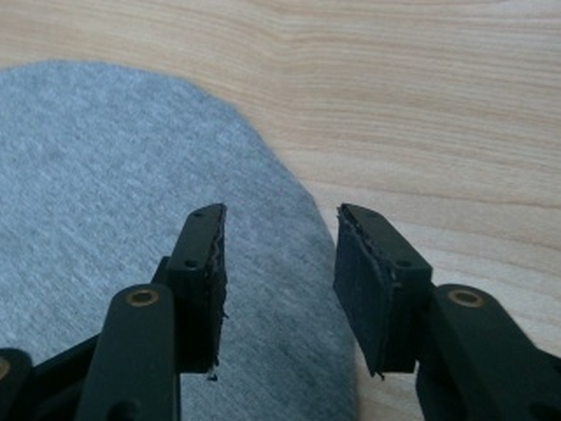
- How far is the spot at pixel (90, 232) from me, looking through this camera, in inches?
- The depth is 5.4 in.
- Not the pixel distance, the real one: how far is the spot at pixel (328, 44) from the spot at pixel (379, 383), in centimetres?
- 12.8 cm or so.
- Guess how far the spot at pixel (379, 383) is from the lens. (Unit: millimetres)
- It's roughly 118 mm from the lens.
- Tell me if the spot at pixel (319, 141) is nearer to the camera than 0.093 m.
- No.
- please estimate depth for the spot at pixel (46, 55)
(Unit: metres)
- 0.168 m, roughly.
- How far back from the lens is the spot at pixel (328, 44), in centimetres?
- 15.9 cm, roughly.
